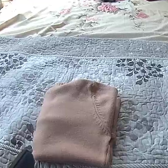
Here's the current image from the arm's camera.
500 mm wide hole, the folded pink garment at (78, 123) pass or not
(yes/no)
Yes
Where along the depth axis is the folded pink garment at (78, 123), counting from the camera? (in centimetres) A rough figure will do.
49
